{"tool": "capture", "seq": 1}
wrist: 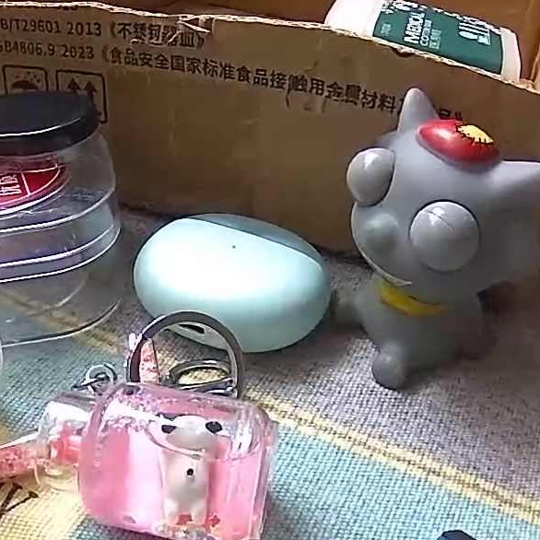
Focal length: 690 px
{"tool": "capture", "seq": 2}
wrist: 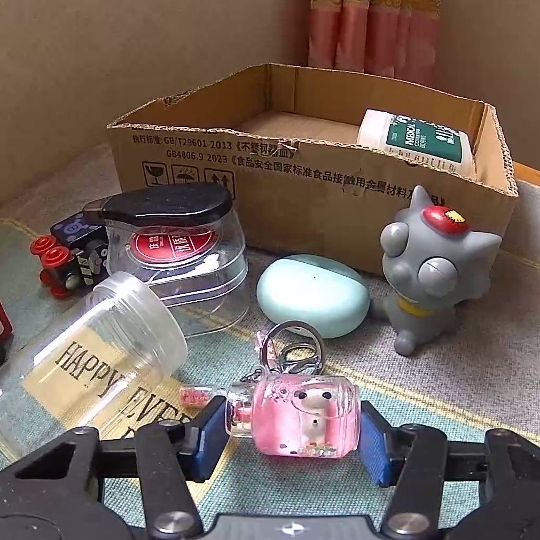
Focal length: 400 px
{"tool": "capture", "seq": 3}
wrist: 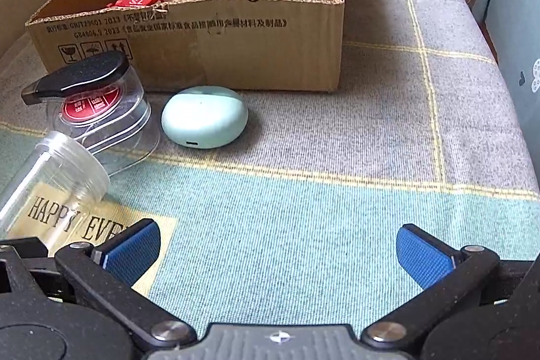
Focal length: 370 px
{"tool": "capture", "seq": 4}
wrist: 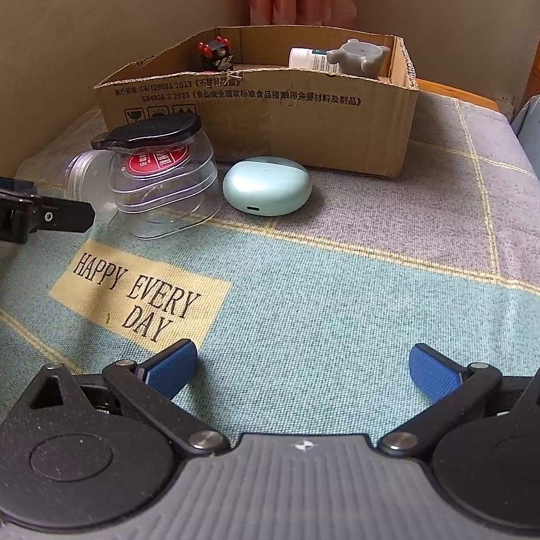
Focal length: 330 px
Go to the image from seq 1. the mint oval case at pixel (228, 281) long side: 60 mm.
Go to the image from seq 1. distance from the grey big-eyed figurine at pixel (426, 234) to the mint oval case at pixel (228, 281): 59 mm.
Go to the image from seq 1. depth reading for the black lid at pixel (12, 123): 197 mm.
